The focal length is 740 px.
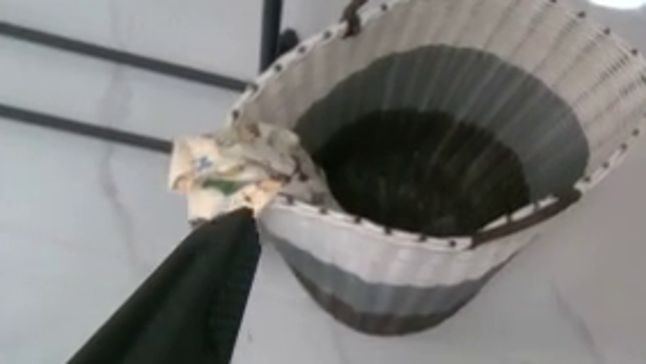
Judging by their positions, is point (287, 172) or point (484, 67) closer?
point (287, 172)

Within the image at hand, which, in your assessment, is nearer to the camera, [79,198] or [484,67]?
[484,67]

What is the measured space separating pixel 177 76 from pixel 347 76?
0.442 meters

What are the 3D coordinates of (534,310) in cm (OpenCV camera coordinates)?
(35.3, 21.4, 119.4)

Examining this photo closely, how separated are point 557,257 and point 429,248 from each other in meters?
0.590

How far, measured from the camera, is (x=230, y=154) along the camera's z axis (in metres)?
0.705

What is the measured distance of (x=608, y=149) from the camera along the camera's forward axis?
907 millimetres

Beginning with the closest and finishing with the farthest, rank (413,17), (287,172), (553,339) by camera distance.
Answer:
(287,172) < (413,17) < (553,339)

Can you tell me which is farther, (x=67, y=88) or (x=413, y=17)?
(x=67, y=88)

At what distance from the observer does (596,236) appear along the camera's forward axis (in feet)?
4.160

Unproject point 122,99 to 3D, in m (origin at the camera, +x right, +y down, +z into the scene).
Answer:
(-0.308, -0.128, 1.281)

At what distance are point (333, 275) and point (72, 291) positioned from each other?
17.06 inches

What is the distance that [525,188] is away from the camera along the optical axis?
111.8 centimetres

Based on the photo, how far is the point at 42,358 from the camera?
1.088 m

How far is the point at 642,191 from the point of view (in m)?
1.324

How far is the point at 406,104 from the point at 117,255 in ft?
1.575

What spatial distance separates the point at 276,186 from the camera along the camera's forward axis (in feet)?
2.416

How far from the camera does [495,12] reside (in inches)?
36.77

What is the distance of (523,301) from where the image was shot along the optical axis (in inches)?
47.19

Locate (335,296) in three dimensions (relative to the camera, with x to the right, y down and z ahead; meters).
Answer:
(0.019, 0.154, 1.005)

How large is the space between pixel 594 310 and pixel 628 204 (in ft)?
0.752

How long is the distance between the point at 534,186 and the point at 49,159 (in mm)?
734

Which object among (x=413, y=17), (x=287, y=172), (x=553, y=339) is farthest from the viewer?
(x=553, y=339)
